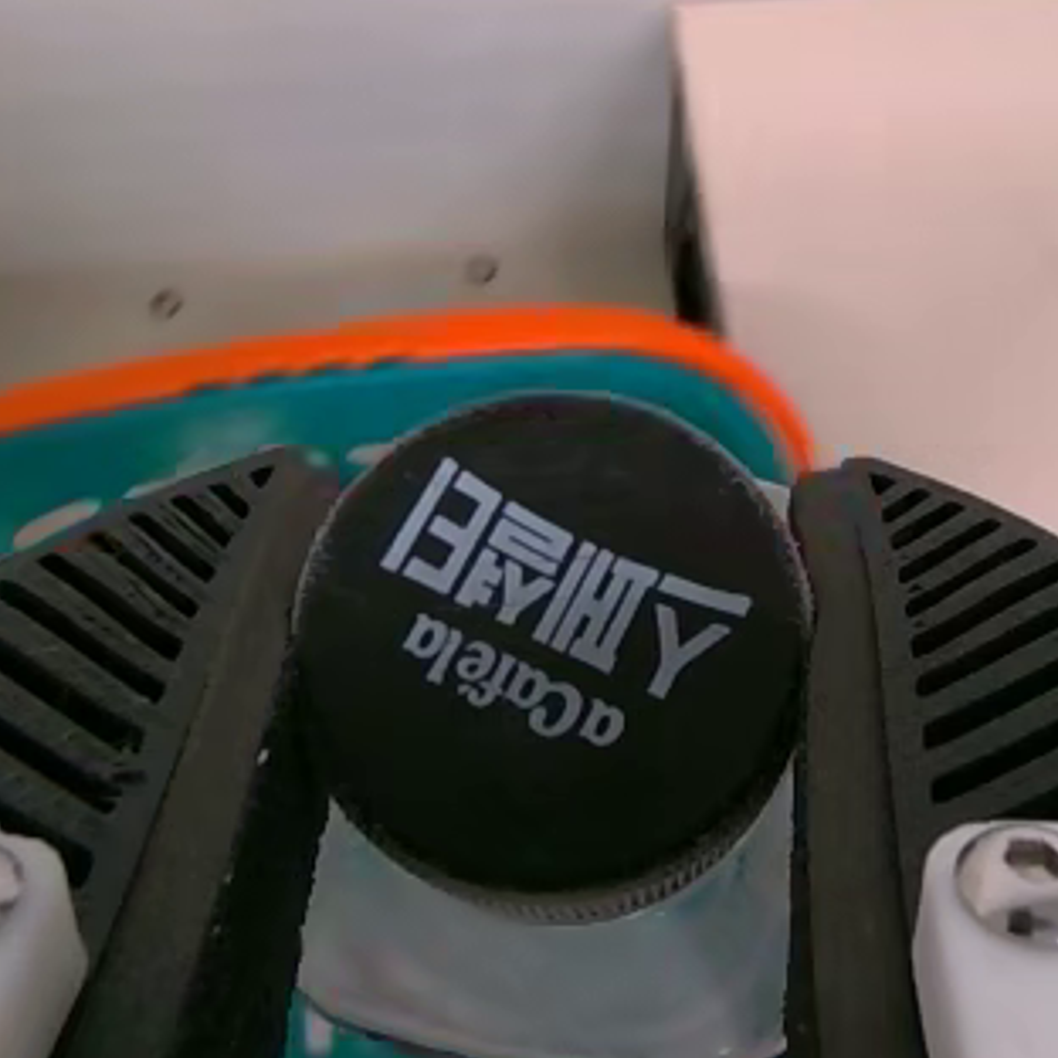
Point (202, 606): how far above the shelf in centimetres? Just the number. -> 29.2
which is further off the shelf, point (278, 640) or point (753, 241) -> point (278, 640)
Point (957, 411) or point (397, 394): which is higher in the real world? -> point (397, 394)
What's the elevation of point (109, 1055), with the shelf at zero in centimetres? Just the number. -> 31.6
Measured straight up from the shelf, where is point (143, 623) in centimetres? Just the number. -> 29.3
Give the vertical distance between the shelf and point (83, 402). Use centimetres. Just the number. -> 4.3
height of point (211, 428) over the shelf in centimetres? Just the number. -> 2.6
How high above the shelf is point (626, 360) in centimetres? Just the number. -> 4.6
